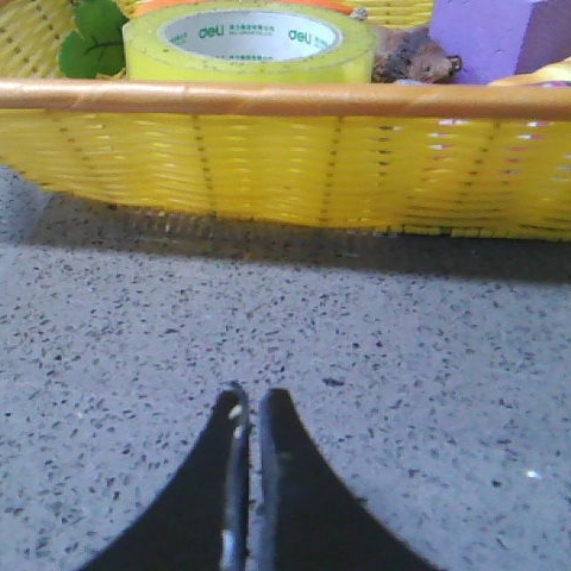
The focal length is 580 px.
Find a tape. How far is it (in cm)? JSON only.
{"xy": [220, 41], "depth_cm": 30.0}
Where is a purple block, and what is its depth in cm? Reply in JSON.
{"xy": [502, 38], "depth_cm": 30.0}
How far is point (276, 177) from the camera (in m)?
0.207
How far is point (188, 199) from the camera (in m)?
0.232
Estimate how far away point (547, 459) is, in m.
0.158
